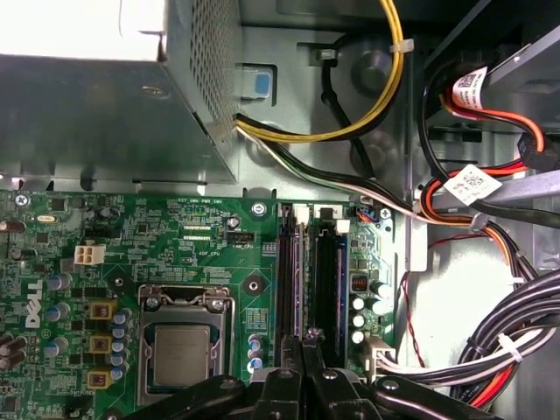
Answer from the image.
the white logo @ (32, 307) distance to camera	190 mm
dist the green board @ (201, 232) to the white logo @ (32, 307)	102 mm
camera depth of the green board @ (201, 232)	196 mm
